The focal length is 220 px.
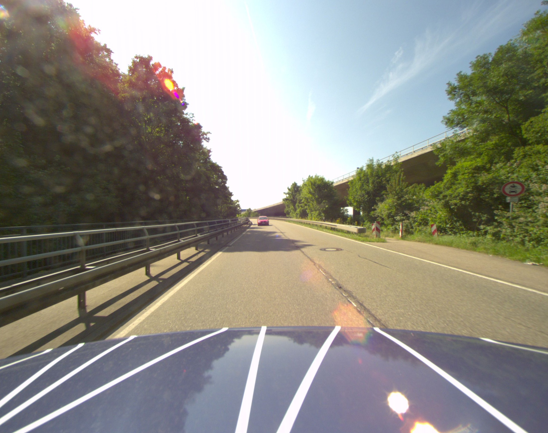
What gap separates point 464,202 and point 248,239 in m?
11.9

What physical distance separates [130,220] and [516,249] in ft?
97.2

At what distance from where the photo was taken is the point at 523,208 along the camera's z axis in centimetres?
896

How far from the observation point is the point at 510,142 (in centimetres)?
1337

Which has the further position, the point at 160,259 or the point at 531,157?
the point at 531,157

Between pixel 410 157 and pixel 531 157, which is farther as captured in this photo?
pixel 410 157

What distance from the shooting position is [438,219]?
1337 cm

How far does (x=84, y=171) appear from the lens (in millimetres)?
17254

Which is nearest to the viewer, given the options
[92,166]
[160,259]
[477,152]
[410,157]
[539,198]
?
[160,259]

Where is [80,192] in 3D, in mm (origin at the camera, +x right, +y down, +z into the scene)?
(-15475, -1914, 16730)

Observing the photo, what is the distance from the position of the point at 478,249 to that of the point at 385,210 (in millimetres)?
9115

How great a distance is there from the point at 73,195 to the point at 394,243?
24.4 m

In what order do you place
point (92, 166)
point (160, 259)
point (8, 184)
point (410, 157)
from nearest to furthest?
point (160, 259), point (8, 184), point (92, 166), point (410, 157)

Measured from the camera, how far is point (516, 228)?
8.45 meters

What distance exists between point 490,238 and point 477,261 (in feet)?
6.18

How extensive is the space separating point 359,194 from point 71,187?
27.3 meters

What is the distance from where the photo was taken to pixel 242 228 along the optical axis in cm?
2700

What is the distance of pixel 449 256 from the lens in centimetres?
917

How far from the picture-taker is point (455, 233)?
1167cm

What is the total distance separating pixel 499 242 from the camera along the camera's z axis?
30.6ft

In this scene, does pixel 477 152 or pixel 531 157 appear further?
pixel 477 152

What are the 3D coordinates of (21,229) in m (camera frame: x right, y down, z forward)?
(-11.62, 0.59, 9.51)

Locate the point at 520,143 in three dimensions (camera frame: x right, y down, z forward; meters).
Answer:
(13.19, -3.92, 12.42)
